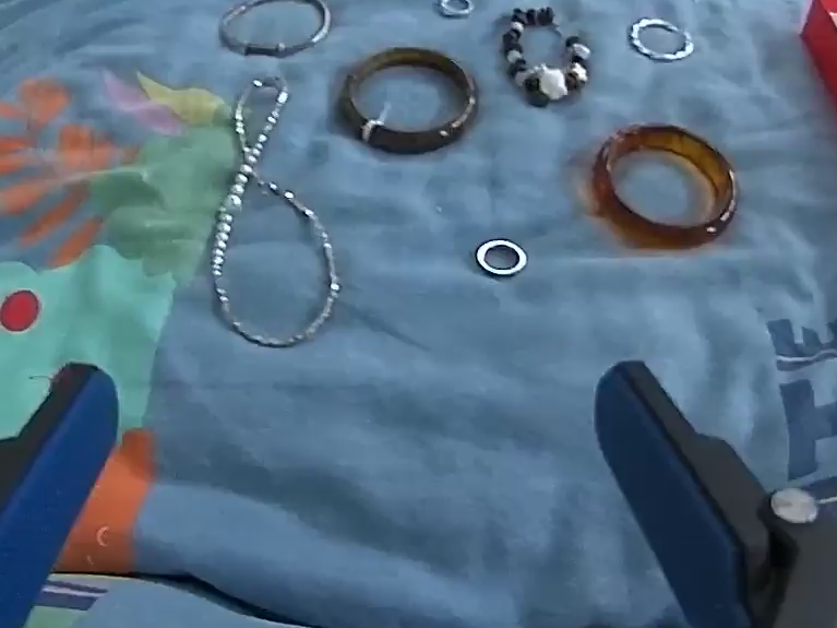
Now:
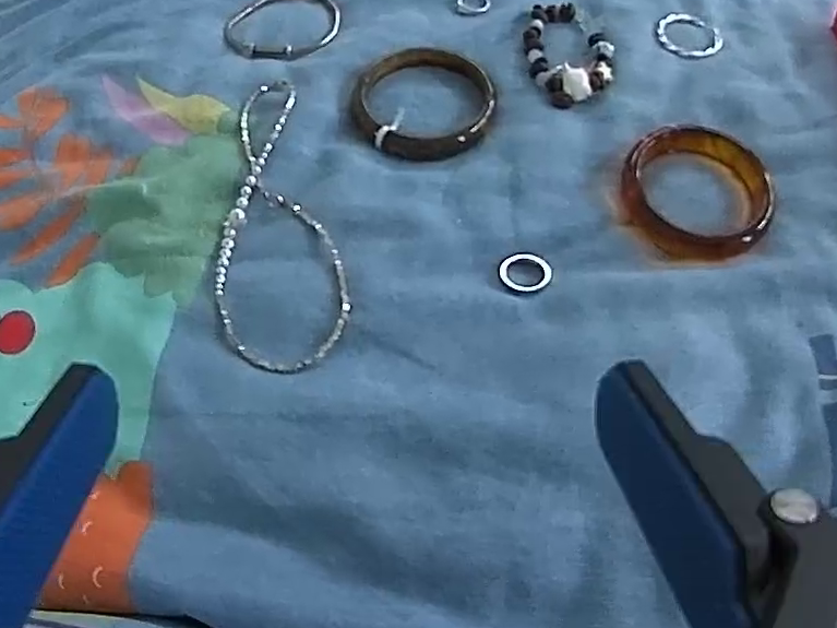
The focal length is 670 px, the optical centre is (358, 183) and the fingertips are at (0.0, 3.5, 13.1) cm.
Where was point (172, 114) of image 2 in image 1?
[171, 106]
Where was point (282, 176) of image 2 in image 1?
[275, 166]
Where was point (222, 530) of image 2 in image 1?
[220, 492]
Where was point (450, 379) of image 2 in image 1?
[433, 354]
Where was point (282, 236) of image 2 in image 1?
[275, 221]
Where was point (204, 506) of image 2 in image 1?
[203, 470]
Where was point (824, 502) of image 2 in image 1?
[801, 488]
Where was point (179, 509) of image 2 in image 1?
[180, 474]
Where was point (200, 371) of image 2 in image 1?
[199, 346]
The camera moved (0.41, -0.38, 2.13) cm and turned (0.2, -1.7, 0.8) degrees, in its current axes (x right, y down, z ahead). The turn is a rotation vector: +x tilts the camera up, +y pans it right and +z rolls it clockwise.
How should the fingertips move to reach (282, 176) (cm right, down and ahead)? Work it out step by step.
Match in image 1: (275, 166)
Lens distortion: small
With the camera's turn undone = (275, 166) rotated by (-0.2, 1.7, -0.8) degrees = (295, 169)
Disparity in x = 295 - 282 = 13 px
Pixels from centre = 295 - 358 = -63 px
Depth = (focal length * move right - pixels from centre * move ahead) / disparity = (670 * 0.41 - (-63) * 2.13) / 13 = (274.7 - (-134.19)) / 13 = 408.89 / 13 = 31.5 cm
Right of the camera = (x - centre x) * depth / focal length = (282 - 358) * 31.5 / 670 = -3.6 cm
Down from the camera = (y - centre y) * depth / focal length = (176 - 183) * 31.5 / 670 = -0.3 cm
From the fingertips = (right, down, depth) - fingertips = (-3.6, -0.3, 31.5) - (0.0, 3.5, 13.1) = (-3.6, -3.8, 18.4) cm
Would the fingertips close on that exact spot? no
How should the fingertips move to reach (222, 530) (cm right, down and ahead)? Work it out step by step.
Match in image 1: (220, 492)
Lens distortion: too large to triangulate
Depth by eye ≈ 21.0 cm
Right of the camera ≈ -4.8 cm
Down from the camera ≈ 12.2 cm
From the fingertips = (right, down, depth) - fingertips = (-4.8, 12.2, 21.0) - (0.0, 3.5, 13.1) = (-4.8, 8.7, 7.9) cm
Would the fingertips close on that exact spot? no
